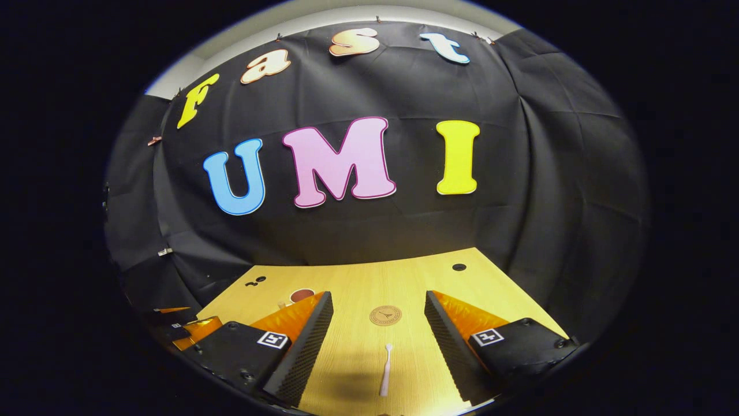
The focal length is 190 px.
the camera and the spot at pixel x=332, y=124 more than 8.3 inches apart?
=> yes
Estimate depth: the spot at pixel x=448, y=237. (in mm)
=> approximately 698 millimetres
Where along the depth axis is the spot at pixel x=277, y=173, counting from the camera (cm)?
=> approximately 57.2 centimetres
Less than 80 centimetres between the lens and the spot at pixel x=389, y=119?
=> yes
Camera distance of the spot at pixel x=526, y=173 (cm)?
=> approximately 58.9 centimetres
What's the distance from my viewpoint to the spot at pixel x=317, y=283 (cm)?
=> approximately 63.6 centimetres
